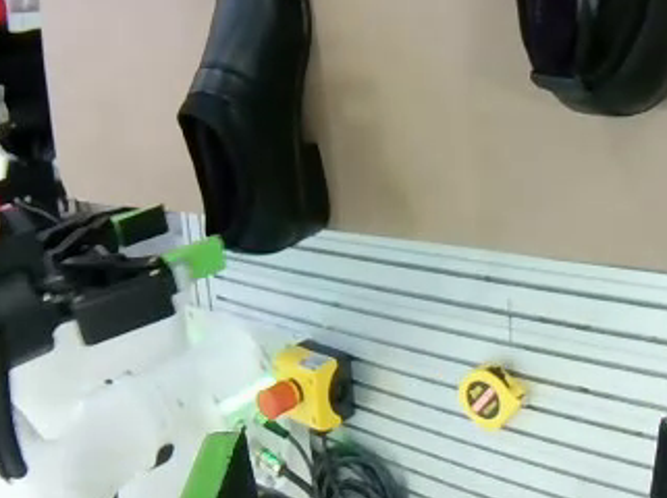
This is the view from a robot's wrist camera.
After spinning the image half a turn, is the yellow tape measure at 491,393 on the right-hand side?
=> no
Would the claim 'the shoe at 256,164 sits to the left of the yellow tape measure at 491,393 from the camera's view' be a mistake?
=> no
